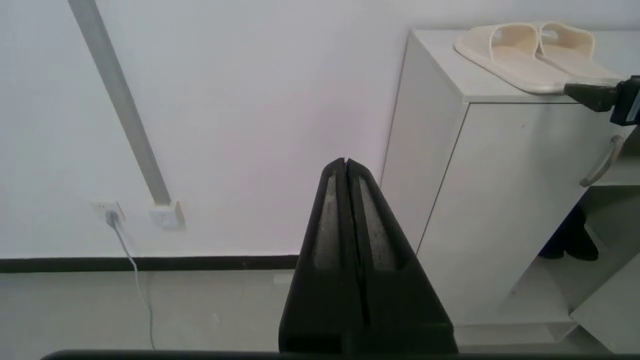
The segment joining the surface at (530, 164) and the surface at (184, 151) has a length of 0.592 m.
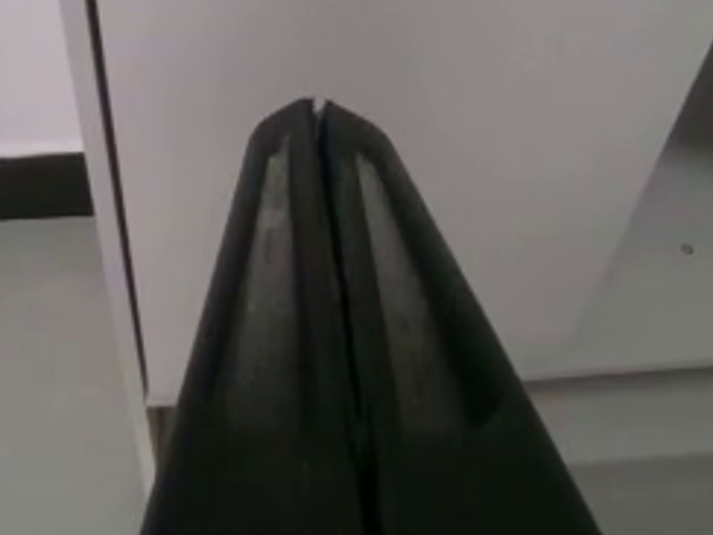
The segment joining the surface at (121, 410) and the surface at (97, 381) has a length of 0.024 m.
